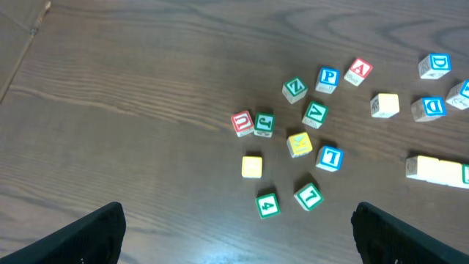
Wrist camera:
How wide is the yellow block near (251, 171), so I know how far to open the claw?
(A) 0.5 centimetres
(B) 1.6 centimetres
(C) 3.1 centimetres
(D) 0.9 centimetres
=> (C)
